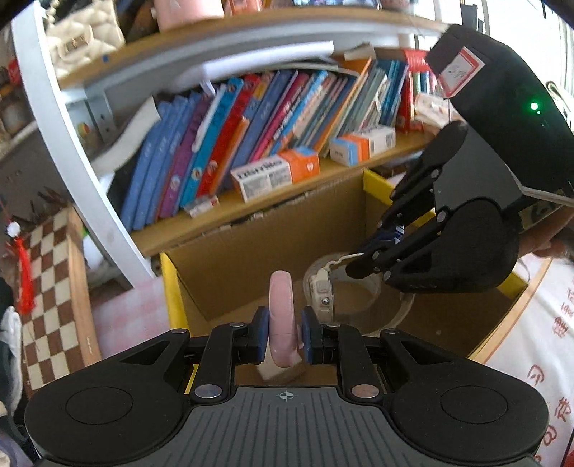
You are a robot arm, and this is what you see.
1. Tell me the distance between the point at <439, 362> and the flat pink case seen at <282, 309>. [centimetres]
9.1 centimetres
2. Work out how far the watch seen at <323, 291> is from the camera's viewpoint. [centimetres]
25.4 centimetres
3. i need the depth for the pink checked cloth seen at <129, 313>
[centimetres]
33.6 centimetres
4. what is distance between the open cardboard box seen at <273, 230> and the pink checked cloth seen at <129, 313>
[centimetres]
25.2 centimetres
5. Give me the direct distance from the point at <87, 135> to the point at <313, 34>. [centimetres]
50.8 centimetres
